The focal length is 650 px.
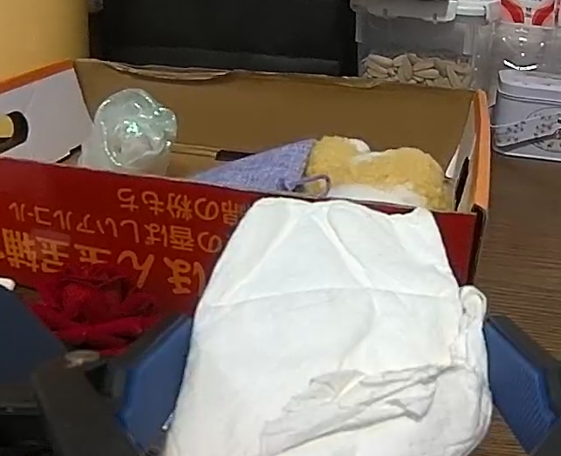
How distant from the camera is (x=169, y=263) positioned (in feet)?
0.91

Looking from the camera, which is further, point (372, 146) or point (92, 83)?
point (92, 83)

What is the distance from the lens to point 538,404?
101 millimetres

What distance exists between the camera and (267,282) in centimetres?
15.3

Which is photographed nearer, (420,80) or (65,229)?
(65,229)

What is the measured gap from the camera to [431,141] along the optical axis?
451 millimetres

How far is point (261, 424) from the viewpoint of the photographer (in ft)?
0.39

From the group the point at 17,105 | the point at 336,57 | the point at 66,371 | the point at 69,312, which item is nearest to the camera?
the point at 66,371

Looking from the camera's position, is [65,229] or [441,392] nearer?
[441,392]

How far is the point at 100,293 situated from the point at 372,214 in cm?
13.1

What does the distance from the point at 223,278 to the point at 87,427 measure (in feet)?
0.27

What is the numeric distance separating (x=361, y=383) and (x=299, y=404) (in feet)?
0.04

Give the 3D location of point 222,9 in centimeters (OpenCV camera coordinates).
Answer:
(-5.8, -20.7, 59.2)

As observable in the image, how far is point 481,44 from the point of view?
20.60 inches

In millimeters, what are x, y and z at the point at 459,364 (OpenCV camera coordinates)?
(37, 29, 129)

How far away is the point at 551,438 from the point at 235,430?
63 millimetres

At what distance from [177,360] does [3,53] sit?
1.573 ft

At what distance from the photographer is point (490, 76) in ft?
1.81

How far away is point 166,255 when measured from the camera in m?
0.28

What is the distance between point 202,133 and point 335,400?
0.40 m

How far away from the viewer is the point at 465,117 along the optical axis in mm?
437

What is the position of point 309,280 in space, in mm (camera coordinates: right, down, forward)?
(7, 12, 152)

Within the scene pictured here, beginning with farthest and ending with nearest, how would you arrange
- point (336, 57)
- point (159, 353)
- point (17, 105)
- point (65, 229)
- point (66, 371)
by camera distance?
point (336, 57), point (17, 105), point (65, 229), point (159, 353), point (66, 371)
